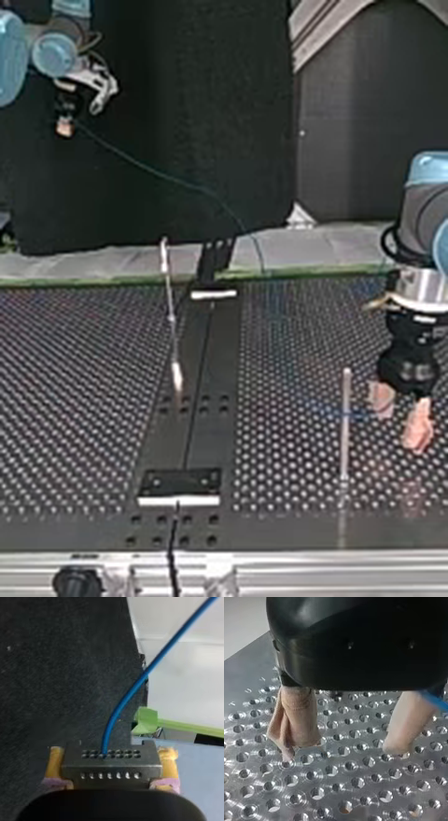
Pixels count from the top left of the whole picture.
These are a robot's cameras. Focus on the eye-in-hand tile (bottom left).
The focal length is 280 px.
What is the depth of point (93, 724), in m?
0.452
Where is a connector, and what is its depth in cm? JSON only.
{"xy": [111, 760], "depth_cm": 11.3}
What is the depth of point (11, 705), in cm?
35.9
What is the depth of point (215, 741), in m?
0.615
